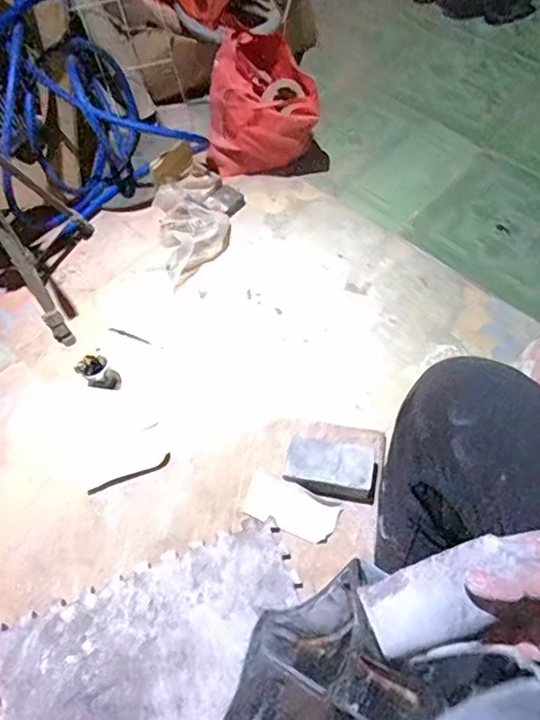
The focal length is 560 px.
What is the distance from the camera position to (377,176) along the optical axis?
139.6cm

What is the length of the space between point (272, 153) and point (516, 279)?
62.8 cm

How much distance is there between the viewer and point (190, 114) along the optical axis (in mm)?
1480

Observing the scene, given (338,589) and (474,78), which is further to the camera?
(474,78)

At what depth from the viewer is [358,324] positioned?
1.195m

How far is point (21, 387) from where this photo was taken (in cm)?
116.3

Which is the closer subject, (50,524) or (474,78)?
(50,524)

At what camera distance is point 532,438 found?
1.418 feet

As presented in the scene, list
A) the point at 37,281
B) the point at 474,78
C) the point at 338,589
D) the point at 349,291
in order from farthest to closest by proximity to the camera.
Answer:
the point at 474,78
the point at 349,291
the point at 37,281
the point at 338,589

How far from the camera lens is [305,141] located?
4.215 feet

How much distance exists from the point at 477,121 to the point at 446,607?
1440 mm

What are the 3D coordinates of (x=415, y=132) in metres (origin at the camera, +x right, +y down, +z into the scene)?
(0.378, -0.594, 1.465)

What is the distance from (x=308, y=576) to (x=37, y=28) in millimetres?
1224

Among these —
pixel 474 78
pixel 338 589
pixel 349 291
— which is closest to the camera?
pixel 338 589

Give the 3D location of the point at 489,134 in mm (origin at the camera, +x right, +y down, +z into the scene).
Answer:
(565, -581, 1449)

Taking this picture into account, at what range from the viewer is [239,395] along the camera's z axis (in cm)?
110.6

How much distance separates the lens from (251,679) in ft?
1.533

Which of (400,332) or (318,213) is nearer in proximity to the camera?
(400,332)

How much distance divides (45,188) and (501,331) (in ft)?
3.350

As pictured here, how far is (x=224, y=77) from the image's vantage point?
4.003 ft

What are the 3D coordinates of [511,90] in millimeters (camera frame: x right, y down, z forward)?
(653, -727, 1516)

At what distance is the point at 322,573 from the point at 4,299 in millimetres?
997

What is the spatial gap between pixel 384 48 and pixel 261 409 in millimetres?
1255
